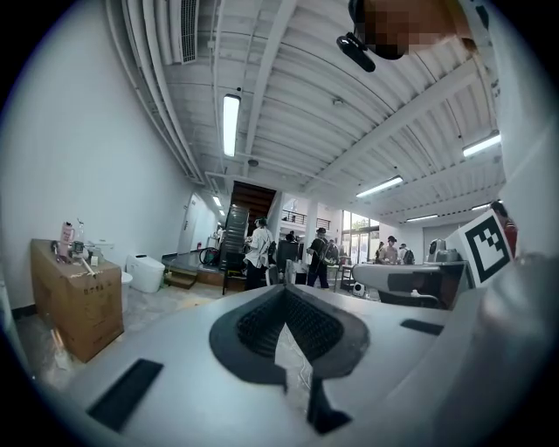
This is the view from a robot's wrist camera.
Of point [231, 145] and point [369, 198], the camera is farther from point [369, 198].
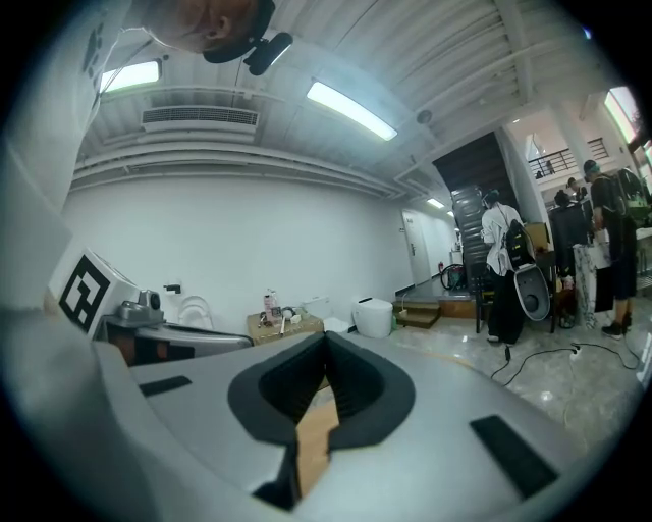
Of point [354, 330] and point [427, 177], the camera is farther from point [427, 177].
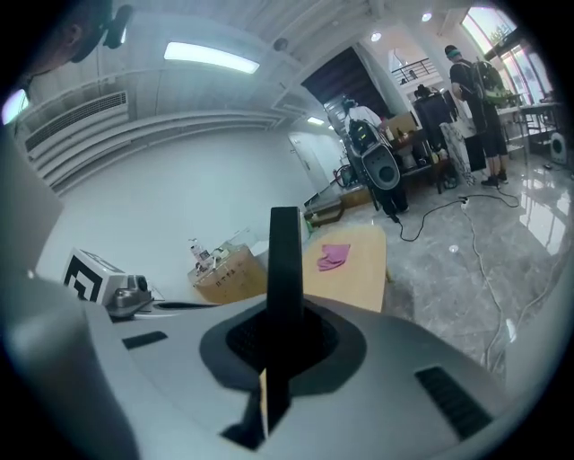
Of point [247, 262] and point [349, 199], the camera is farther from point [349, 199].
